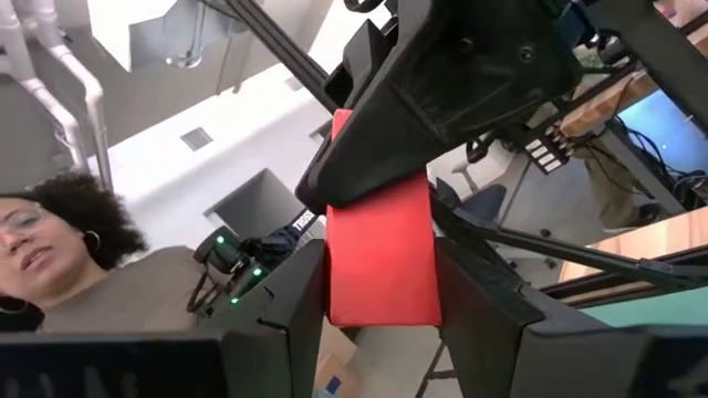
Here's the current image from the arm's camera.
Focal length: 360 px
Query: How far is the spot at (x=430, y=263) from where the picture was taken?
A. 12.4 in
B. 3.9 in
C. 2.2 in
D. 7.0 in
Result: B. 3.9 in
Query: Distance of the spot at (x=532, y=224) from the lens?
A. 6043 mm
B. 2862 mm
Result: B. 2862 mm
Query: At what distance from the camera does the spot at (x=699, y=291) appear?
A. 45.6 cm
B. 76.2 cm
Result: A. 45.6 cm
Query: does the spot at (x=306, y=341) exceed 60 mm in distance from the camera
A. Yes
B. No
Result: A. Yes
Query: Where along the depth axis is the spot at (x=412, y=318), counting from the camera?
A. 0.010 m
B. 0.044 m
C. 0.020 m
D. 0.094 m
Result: D. 0.094 m
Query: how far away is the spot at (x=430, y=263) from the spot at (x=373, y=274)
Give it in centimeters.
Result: 1.6 cm
